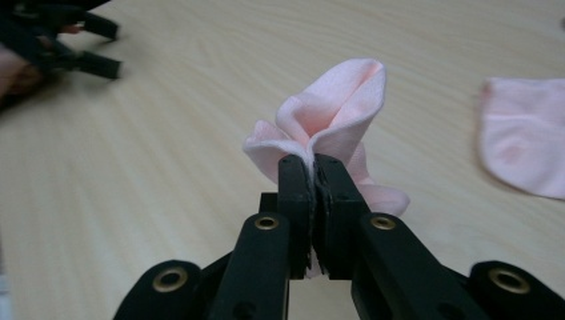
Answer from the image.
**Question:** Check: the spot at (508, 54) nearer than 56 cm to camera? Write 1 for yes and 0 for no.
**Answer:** 1

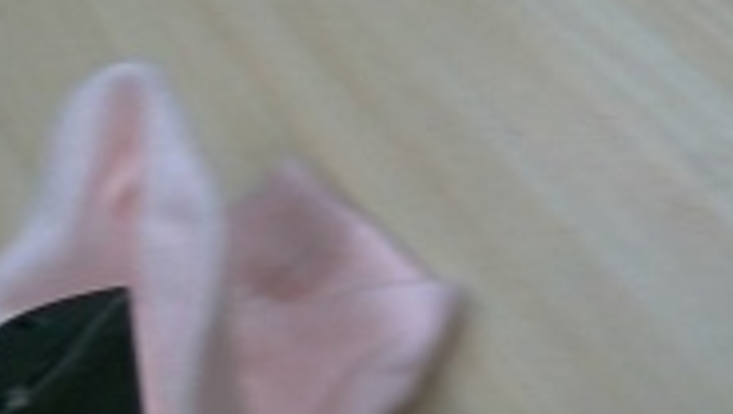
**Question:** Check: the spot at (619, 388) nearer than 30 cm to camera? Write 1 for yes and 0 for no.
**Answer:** 1

